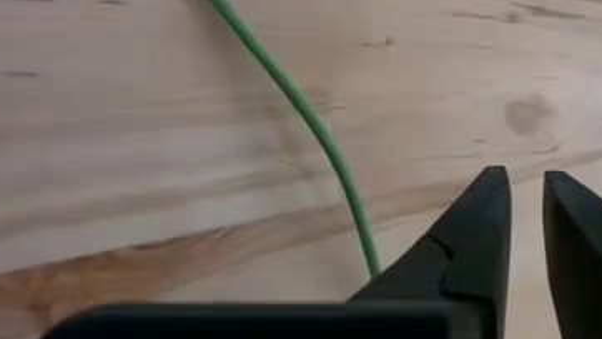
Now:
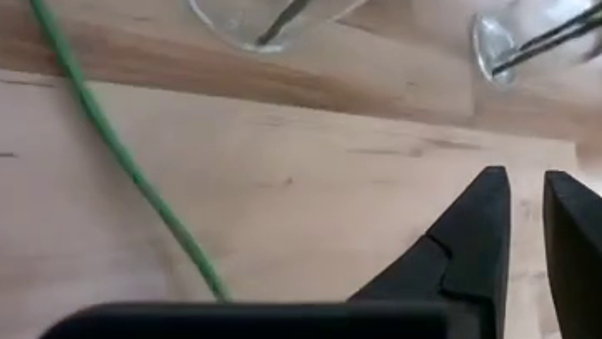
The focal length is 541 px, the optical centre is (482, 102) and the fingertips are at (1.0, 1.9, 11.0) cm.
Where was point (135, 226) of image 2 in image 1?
[244, 79]
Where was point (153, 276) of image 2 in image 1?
[266, 130]
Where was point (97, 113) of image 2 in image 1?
out of view
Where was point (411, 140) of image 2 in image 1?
[507, 5]
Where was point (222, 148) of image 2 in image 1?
[319, 5]
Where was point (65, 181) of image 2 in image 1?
[173, 31]
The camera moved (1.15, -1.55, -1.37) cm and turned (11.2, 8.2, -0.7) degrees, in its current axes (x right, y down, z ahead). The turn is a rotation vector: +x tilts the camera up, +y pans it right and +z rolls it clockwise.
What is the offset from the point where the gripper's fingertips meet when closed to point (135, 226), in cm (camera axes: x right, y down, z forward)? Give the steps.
Same point in image 1: (244, 79)
Lens distortion: small
Corrected for the turn = (244, 79) rotated by (-11.2, -8.2, 0.7) degrees = (141, 184)
Disparity in y = 184 − 226 = -42 px
Pixels from centre = 184 − 102 = 82 px
Depth = (focal length × move down − pixels from centre × move ahead) / disparity = (541 × (-1.55) − 82 × (-1.37)) / (-42) = (-838.55 − (-112.34)) / (-42) = -726.21 / (-42) = 17.3 cm
Right of the camera = (x − centre x) × depth / focal length = (135 − 482) × 17.3 / 541 = -11.1 cm
Down from the camera = (y − centre y) × depth / focal length = (226 − 102) × 17.3 / 541 = 4.0 cm
From the fingertips = (right, down, depth) − fingertips = (-11.1, 4.0, 17.3) − (1.0, 1.9, 11.0) = (-12.1, 2.1, 6.3) cm
Between the fingers? no
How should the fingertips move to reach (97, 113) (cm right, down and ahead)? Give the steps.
Same point in image 1: out of view, so can't triangulate
Estimated depth ≈ 16.3 cm
Right of the camera ≈ -11.8 cm
Down from the camera ≈ 0.3 cm
From the fingertips = (right, down, depth) − fingertips = (-11.8, 0.3, 16.3) − (1.0, 1.9, 11.0) = (-12.8, -1.6, 5.3) cm
Between the fingers? no
